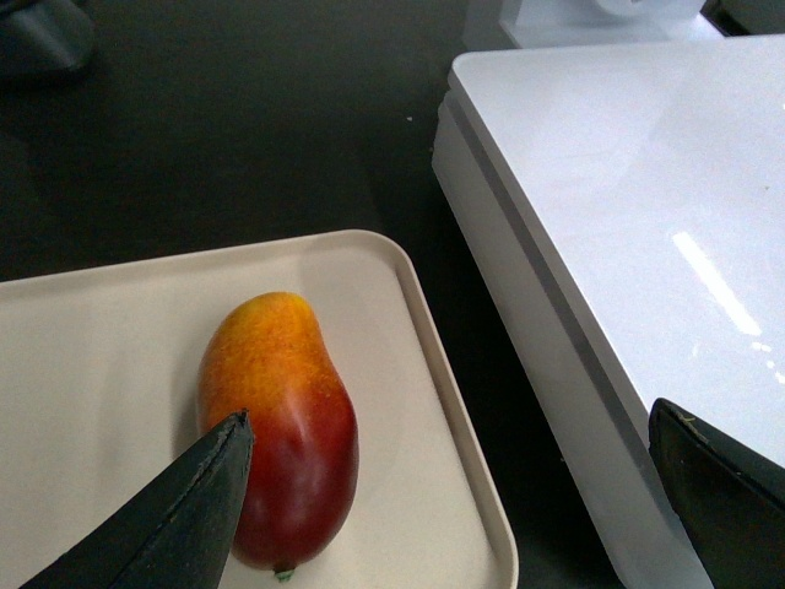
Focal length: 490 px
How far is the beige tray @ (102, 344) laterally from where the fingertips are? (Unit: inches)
6.4 inches to the left

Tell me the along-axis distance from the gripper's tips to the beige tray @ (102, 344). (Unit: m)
0.133 metres

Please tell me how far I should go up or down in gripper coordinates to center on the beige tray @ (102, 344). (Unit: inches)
3.0 inches down

